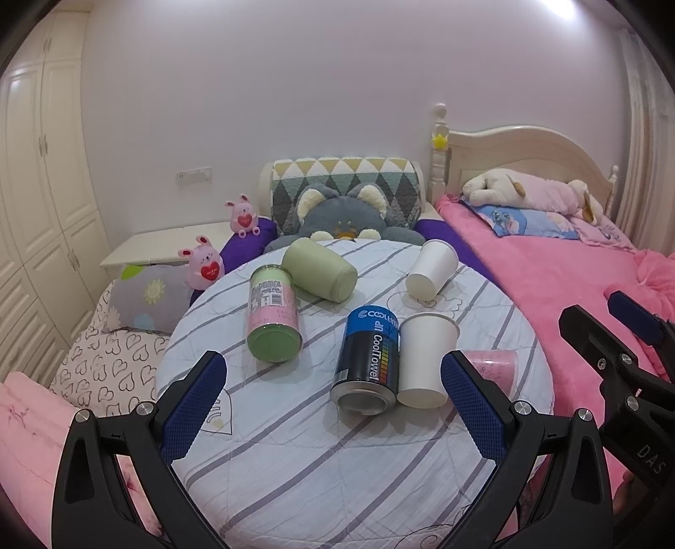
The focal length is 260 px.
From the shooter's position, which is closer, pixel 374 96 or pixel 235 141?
pixel 374 96

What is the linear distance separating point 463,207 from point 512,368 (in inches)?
45.62

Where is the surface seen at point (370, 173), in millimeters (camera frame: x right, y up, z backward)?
(172, 461, -1078)

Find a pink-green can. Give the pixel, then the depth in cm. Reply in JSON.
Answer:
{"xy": [274, 321], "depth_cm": 27.7}

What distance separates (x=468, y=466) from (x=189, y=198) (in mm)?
1590

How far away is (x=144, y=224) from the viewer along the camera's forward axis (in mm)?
1360

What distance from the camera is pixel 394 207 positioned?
3.543 feet

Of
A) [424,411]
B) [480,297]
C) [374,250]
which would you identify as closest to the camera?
[424,411]

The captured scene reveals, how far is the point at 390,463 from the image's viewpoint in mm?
193

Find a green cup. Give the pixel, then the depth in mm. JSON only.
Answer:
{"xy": [319, 275], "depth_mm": 380}

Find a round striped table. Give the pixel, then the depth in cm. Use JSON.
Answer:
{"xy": [295, 465], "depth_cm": 19.5}

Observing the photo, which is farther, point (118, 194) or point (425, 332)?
point (118, 194)

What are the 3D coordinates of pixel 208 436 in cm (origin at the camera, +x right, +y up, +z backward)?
(-12.9, -16.5, -21.4)

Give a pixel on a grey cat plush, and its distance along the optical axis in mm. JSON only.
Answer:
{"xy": [342, 211], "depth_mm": 983}

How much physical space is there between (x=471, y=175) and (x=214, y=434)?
1451mm

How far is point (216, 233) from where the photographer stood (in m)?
1.26

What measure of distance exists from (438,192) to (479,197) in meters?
0.24

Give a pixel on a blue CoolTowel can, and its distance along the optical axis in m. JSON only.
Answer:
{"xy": [369, 363], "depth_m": 0.231}

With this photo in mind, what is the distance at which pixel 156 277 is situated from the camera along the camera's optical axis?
963 mm

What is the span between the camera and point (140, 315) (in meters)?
0.89

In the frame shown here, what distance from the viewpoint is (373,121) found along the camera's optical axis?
41.78 inches

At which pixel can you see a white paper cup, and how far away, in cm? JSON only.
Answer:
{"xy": [426, 359], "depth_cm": 23.6}

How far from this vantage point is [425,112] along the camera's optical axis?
3.334ft
